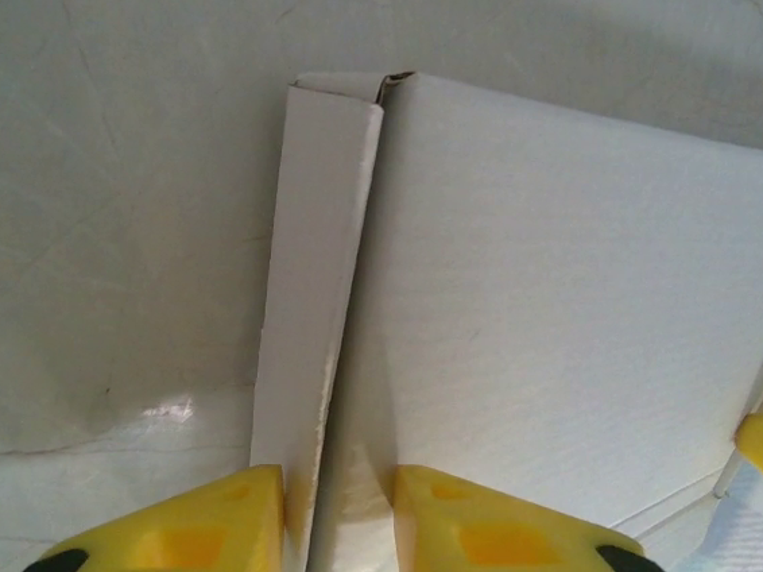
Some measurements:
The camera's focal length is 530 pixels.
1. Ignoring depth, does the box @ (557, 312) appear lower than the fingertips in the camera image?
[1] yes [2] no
[2]
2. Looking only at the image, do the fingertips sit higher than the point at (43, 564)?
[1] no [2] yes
[2]
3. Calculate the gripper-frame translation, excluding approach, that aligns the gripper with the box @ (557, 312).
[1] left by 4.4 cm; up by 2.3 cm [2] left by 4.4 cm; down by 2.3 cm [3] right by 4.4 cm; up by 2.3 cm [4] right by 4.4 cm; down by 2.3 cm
[3]
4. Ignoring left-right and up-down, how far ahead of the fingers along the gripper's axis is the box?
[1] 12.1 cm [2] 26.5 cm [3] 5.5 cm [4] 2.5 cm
[4]
